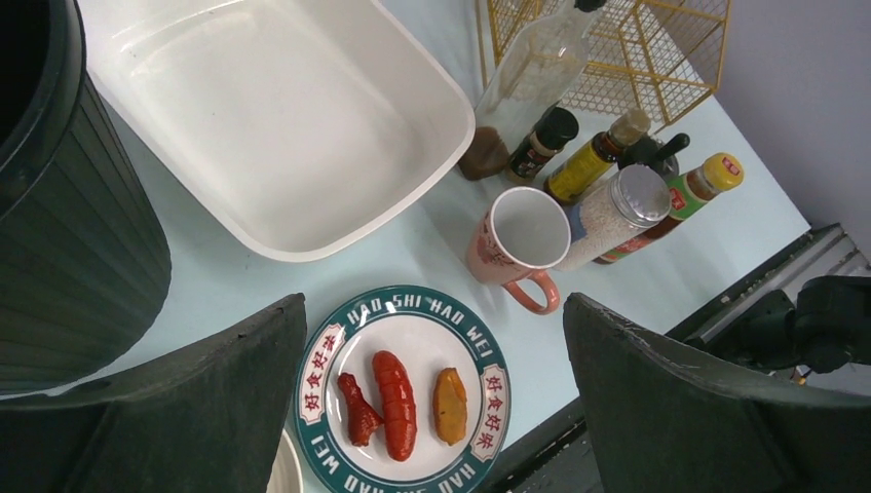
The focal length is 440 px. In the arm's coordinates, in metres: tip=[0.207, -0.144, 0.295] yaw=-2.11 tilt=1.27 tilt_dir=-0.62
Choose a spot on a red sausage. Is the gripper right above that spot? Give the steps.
Red sausage: at (391, 377)
Going straight down, the gripper lands at: (354, 380)
Error right in the image: about 0.033 m
Error up in the image: about 0.003 m
Image right, in the arm's axes = (cos(yaw), sin(yaw)) = (cos(-2.11), sin(-2.11)) = (-0.513, -0.858)
Image up, in the arm's axes = (-sin(yaw), cos(yaw)) = (0.858, -0.513)
Move = error right * image right + error up * image up = 0.033 * (-0.513, -0.858) + 0.003 * (0.858, -0.513) = (-0.014, -0.030) m
New position = tip + move = (0.207, -0.144) + (-0.014, -0.030) = (0.193, -0.174) m
Distance to move = sqrt((-0.014)^2 + (-0.030)^2) = 0.033 m
Lined up (within 0.02 m)? 0.033 >= 0.02, so no
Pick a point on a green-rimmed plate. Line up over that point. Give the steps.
Green-rimmed plate: at (407, 320)
Going straight down, the gripper lands at: (354, 380)
Error right in the image: about 0.049 m
Error up in the image: about 0.060 m
Image right, in the arm's axes = (cos(yaw), sin(yaw)) = (cos(-2.11), sin(-2.11)) = (-0.513, -0.858)
Image up, in the arm's axes = (-sin(yaw), cos(yaw)) = (0.858, -0.513)
Move = error right * image right + error up * image up = 0.049 * (-0.513, -0.858) + 0.060 * (0.858, -0.513) = (0.026, -0.073) m
New position = tip + move = (0.207, -0.144) + (0.026, -0.073) = (0.233, -0.217) m
Distance to move = sqrt(0.026^2 + (-0.073)^2) = 0.077 m
Lined up before the move (within 0.02 m)? 0.077 >= 0.02, so no
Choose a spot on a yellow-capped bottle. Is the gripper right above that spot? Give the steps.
Yellow-capped bottle: at (591, 161)
Going straight down, the gripper lands at: (354, 380)
Error right in the image: about 0.229 m
Error up in the image: about 0.227 m
Image right, in the arm's axes = (cos(yaw), sin(yaw)) = (cos(-2.11), sin(-2.11)) = (-0.513, -0.858)
Image up, in the arm's axes = (-sin(yaw), cos(yaw)) = (0.858, -0.513)
Move = error right * image right + error up * image up = 0.229 * (-0.513, -0.858) + 0.227 * (0.858, -0.513) = (0.077, -0.313) m
New position = tip + move = (0.207, -0.144) + (0.077, -0.313) = (0.284, -0.457) m
Distance to move = sqrt(0.077^2 + (-0.313)^2) = 0.322 m
Lined up (within 0.02 m)? 0.322 >= 0.02, so no
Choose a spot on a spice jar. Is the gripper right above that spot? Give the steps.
Spice jar: at (627, 205)
Going straight down, the gripper lands at: (354, 380)
Error right in the image: about 0.217 m
Error up in the image: about 0.144 m
Image right, in the arm's axes = (cos(yaw), sin(yaw)) = (cos(-2.11), sin(-2.11)) = (-0.513, -0.858)
Image up, in the arm's axes = (-sin(yaw), cos(yaw)) = (0.858, -0.513)
Move = error right * image right + error up * image up = 0.217 * (-0.513, -0.858) + 0.144 * (0.858, -0.513) = (0.012, -0.260) m
New position = tip + move = (0.207, -0.144) + (0.012, -0.260) = (0.219, -0.404) m
Distance to move = sqrt(0.012^2 + (-0.260)^2) = 0.260 m
Lined up (within 0.02 m)? 0.260 >= 0.02, so no
